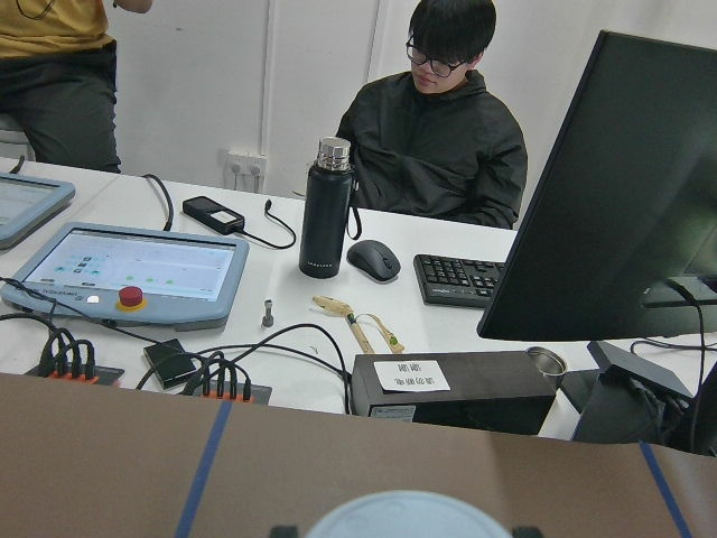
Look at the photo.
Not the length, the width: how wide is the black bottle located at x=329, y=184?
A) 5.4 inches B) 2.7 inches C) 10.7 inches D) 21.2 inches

B)

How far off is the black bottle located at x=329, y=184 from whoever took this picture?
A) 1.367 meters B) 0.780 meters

B)

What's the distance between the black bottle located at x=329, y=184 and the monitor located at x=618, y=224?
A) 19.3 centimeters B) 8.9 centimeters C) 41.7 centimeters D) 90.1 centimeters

C)

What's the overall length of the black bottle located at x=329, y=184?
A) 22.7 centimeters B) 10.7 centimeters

A)

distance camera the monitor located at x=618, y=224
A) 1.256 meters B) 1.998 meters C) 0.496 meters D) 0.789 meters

C)

